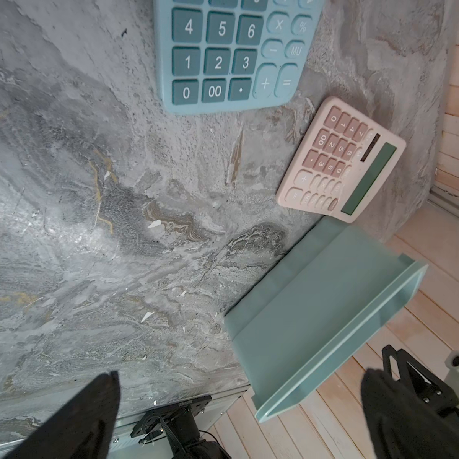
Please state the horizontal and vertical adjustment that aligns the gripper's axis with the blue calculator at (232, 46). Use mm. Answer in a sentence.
To center the blue calculator at (232, 46) on the tool axis, the gripper moves 5 mm to the left and 115 mm up.

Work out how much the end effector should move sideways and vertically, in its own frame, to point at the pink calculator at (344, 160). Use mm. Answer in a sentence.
The sideways and vertical offset from the gripper's axis to the pink calculator at (344, 160) is 124 mm to the right and 25 mm up.

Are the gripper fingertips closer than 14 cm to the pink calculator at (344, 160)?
no

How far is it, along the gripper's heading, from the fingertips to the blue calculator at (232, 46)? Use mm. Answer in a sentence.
The fingertips would draw level with the blue calculator at (232, 46) after a forward move of 138 mm.

